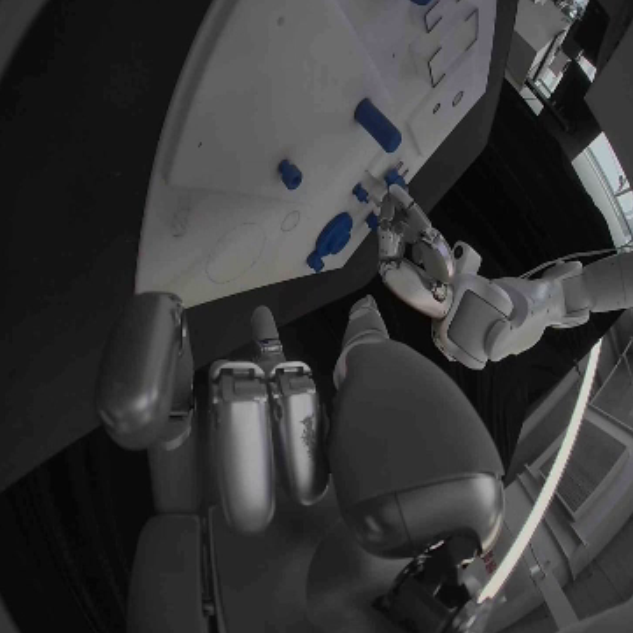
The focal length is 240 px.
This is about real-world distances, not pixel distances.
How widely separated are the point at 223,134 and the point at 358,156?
16.4 cm

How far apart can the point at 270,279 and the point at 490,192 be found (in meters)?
1.478

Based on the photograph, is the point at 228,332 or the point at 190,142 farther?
the point at 228,332

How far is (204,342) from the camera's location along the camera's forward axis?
0.966 ft

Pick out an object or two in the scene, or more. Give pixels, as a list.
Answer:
- board (249, 78)

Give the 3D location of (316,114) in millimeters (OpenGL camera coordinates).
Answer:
(-1, 107, -135)

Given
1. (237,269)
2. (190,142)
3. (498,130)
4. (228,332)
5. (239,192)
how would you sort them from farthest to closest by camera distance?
(498,130), (228,332), (237,269), (239,192), (190,142)

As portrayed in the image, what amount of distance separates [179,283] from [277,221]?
10.1 cm

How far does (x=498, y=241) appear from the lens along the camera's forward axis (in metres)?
1.121

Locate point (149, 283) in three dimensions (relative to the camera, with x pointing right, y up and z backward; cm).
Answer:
(-12.6, 2.2, -15.3)

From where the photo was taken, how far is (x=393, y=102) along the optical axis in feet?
0.618

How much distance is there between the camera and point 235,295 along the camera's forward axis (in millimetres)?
271

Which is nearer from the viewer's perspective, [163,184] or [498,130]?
[163,184]

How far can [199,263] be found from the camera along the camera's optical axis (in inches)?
7.15

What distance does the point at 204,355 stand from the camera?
320 mm

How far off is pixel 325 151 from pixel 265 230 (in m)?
0.082

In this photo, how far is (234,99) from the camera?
9.4cm

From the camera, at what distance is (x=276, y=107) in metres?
0.113
